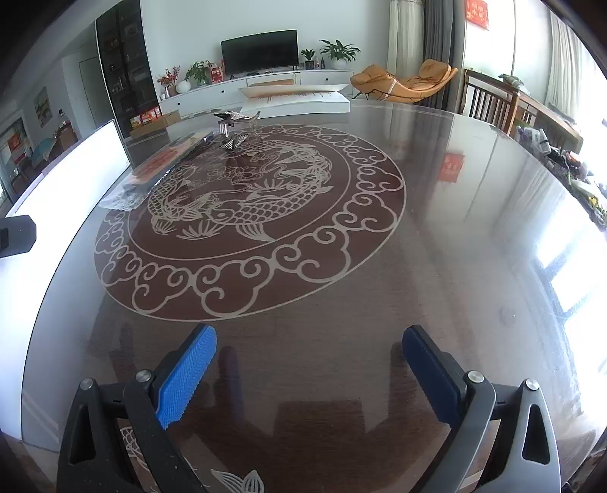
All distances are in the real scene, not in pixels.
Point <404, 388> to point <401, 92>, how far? 80.5 in.
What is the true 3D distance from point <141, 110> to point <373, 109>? 135.0 in.
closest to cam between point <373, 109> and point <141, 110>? Point <373, 109>.
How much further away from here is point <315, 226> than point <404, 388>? 2.9 in.
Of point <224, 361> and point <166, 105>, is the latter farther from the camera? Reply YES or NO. YES.
